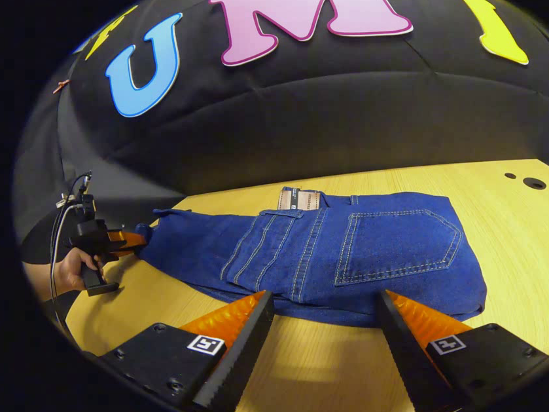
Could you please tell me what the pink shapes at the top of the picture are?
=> They are large pink letters on the dark backdrop.
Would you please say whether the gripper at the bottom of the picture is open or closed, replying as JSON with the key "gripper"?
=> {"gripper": "open"}
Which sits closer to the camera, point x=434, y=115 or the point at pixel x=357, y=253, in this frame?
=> The point at pixel x=357, y=253.
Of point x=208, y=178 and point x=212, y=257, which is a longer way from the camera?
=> Point x=208, y=178, I'd say.
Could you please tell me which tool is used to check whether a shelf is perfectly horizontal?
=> A spirit level
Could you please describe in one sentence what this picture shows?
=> A wide-angle view from a gripper shows blue denim clothing lying on a light wooden table, with a hand holding another gripper at the left and large colourful letters on a dark backdrop behind.
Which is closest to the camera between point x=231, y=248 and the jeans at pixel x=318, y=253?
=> I'd say the jeans at pixel x=318, y=253.
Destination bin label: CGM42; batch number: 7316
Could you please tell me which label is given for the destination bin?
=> CGM42
